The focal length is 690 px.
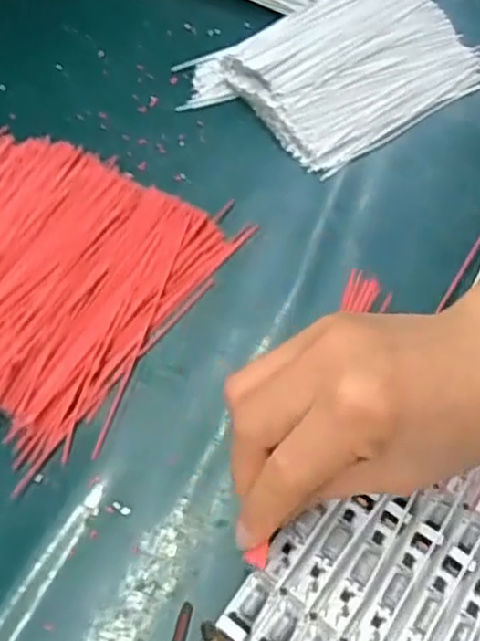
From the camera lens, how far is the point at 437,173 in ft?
1.351

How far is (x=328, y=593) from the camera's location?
0.306 meters

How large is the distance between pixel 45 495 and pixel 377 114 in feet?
0.955

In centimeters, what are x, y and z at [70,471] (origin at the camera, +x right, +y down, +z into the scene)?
(-7.8, 6.6, 33.8)

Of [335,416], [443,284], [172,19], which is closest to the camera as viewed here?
[335,416]

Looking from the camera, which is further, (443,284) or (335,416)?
(443,284)

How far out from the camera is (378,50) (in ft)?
1.454

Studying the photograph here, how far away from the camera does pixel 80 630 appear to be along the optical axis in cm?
30.7

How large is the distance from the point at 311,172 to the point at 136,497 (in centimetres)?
21.2

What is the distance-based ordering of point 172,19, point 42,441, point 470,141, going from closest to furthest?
1. point 42,441
2. point 470,141
3. point 172,19

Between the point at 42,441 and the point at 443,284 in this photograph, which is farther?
the point at 443,284

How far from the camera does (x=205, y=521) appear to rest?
1.066 ft

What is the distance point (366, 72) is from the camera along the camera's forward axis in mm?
437

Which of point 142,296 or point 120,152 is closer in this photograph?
point 142,296

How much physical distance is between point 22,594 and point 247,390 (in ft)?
0.424

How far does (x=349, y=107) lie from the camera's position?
16.88 inches

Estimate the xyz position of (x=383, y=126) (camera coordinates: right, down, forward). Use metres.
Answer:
(0.093, -0.127, 0.427)

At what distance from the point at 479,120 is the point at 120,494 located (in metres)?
0.311

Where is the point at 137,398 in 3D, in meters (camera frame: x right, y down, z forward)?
(-0.050, 0.035, 0.353)

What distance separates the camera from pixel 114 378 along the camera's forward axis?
0.357 meters

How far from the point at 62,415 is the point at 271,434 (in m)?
0.122

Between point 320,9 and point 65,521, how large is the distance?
357mm

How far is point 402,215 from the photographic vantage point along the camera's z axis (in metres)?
0.401
